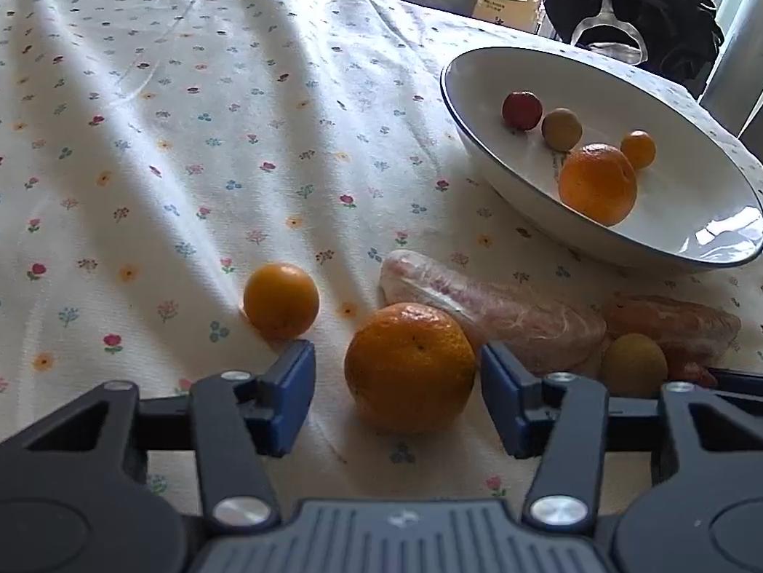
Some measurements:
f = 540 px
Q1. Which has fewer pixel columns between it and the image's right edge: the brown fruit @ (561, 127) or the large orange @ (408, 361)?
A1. The brown fruit

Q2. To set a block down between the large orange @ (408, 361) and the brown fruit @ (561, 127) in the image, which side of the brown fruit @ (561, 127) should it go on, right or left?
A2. Left

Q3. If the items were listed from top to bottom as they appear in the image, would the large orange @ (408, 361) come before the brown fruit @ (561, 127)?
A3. No

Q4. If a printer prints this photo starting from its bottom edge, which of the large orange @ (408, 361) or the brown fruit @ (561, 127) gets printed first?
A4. The large orange

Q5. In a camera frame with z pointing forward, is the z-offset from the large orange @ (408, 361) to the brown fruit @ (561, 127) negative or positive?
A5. Positive

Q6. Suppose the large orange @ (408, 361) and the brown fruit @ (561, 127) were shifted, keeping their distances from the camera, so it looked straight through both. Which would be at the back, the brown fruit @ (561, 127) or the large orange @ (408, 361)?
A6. The brown fruit

